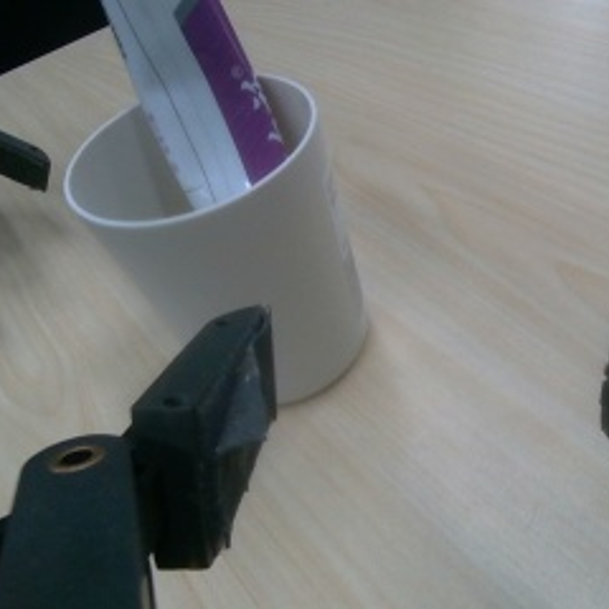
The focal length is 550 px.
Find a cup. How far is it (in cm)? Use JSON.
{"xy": [247, 252], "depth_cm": 14.7}
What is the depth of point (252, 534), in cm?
18.2
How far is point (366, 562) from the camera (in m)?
0.169
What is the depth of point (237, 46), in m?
0.166
